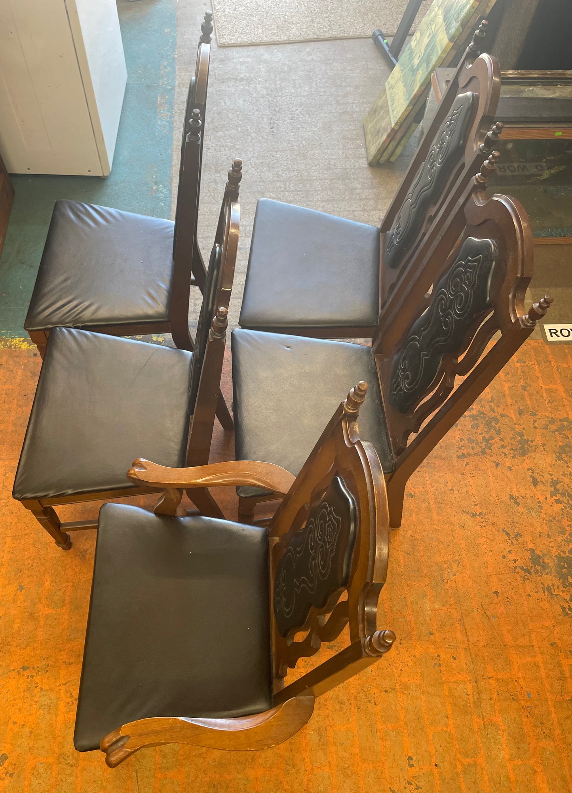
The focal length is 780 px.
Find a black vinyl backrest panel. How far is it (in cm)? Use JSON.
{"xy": [444, 321], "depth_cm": 166.9}
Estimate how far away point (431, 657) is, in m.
2.099
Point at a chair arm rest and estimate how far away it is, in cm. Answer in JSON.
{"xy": [211, 730], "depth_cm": 138.8}
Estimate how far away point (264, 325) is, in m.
2.125
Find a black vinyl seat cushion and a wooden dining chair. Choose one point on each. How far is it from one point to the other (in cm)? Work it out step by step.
Black vinyl seat cushion: at (173, 621), depth ~ 164.1 cm
Wooden dining chair: at (124, 406), depth ~ 190.5 cm
Gap across the image ~ 47.9 cm
Depth gap = 190.5 - 164.1 = 26.4 cm
Distance = sqrt(gap across the image**2 + depth gap**2) = sqrt(47.9**2 + 26.4**2) = 54.7 cm
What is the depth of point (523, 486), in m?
2.403
